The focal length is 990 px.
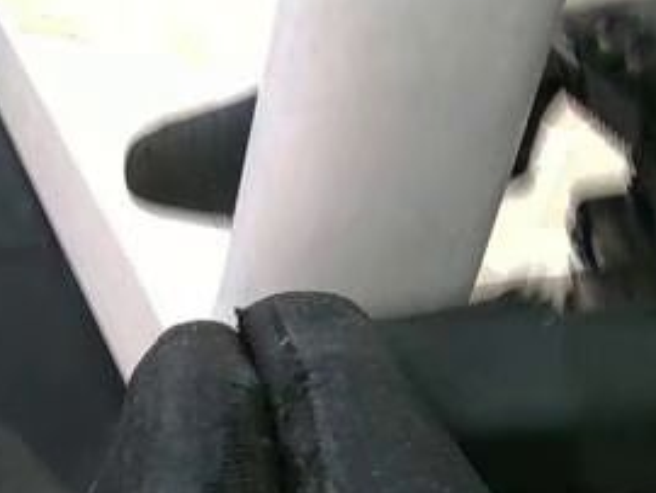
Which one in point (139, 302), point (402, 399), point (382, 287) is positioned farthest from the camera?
point (139, 302)

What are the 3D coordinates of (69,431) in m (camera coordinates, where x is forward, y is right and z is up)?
(0.221, -0.059, -0.042)

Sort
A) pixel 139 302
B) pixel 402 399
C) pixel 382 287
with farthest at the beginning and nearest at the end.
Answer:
pixel 139 302
pixel 382 287
pixel 402 399

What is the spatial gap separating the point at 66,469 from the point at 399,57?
0.138 meters

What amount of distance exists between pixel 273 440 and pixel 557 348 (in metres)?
0.038

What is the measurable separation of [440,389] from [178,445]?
33 millimetres

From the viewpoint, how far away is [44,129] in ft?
0.918

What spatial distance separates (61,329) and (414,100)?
16.3cm

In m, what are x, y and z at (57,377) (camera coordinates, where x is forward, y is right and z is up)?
(0.234, -0.065, -0.032)

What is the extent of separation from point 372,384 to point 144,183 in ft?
0.431

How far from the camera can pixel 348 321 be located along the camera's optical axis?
8.8cm

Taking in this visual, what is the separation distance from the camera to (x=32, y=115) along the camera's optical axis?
290 mm

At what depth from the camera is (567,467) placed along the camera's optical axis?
98 millimetres

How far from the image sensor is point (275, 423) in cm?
7.5

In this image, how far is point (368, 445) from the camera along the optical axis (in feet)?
0.227

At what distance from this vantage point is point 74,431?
0.221 m

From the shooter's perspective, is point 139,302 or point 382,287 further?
point 139,302

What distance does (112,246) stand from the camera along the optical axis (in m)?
0.232

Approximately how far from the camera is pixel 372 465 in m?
0.068

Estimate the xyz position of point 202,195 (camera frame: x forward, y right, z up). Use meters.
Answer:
(0.188, -0.024, 0.010)

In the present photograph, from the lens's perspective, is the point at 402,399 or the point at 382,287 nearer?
the point at 402,399

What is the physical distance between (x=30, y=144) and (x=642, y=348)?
233 millimetres
